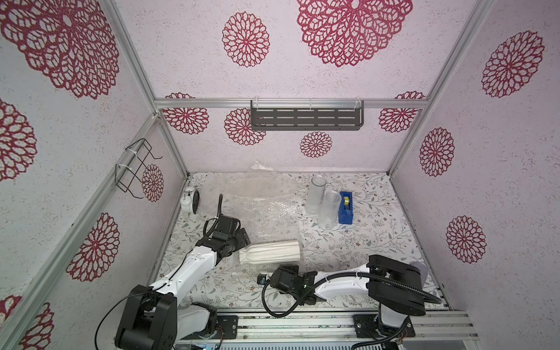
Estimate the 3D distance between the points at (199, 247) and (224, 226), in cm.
10.8
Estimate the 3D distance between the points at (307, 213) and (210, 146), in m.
0.612
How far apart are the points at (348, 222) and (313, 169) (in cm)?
40.1
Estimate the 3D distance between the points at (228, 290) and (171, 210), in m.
0.555
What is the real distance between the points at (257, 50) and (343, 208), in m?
0.746
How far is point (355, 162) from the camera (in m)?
1.240
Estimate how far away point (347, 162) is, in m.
1.243
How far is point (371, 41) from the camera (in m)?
0.787
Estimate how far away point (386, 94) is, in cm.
93.6
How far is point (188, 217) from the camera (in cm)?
105.1
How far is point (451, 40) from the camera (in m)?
0.792
